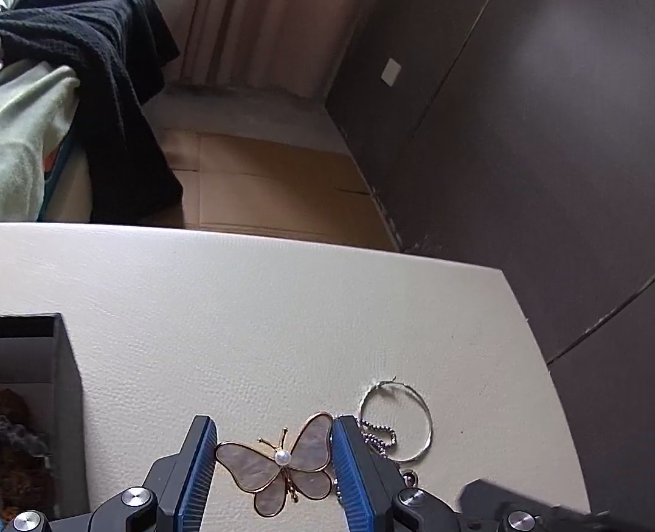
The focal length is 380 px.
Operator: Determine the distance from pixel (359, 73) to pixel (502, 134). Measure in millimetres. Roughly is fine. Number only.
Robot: 791
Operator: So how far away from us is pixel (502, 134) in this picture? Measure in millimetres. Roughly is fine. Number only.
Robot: 756
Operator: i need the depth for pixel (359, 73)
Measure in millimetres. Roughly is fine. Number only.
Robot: 1350
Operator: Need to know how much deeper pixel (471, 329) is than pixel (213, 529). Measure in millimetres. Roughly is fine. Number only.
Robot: 153
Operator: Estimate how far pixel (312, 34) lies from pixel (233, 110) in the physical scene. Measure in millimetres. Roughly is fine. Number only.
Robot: 449
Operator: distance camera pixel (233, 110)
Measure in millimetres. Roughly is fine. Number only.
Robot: 1322
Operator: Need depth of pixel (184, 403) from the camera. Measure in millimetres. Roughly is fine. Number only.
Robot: 162
